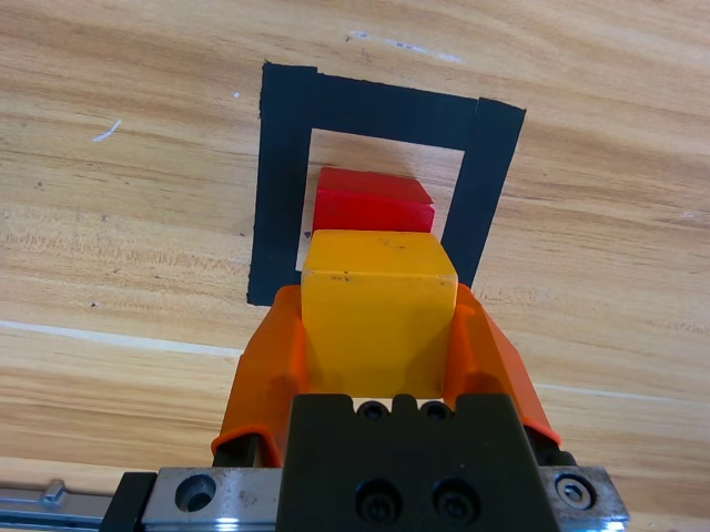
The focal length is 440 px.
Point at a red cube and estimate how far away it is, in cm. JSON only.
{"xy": [372, 200], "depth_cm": 14.3}
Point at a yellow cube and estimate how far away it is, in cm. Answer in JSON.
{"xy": [379, 300], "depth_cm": 11.3}
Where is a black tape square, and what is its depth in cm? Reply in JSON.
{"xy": [286, 188], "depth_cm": 18.1}
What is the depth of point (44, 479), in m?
0.25
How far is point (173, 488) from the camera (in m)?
0.07
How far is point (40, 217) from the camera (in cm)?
18.3
